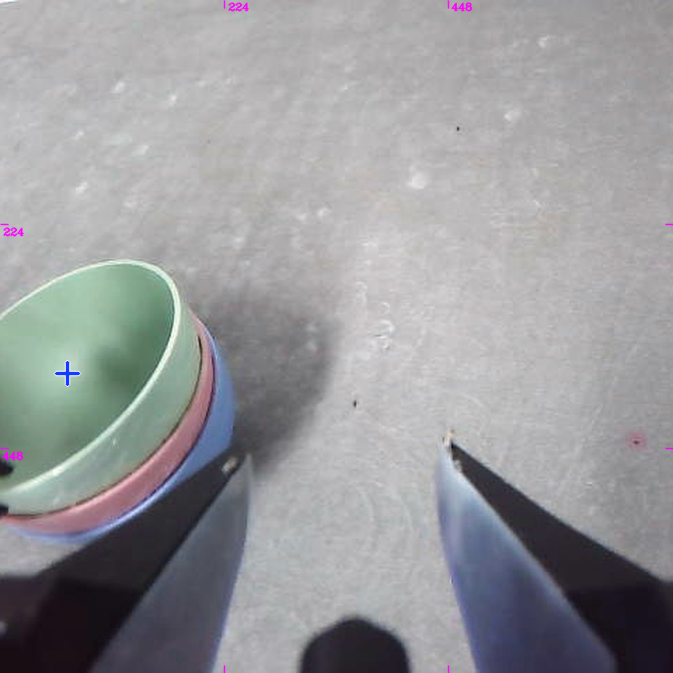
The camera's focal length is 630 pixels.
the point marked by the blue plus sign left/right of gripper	left
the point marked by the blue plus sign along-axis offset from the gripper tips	24.5 cm
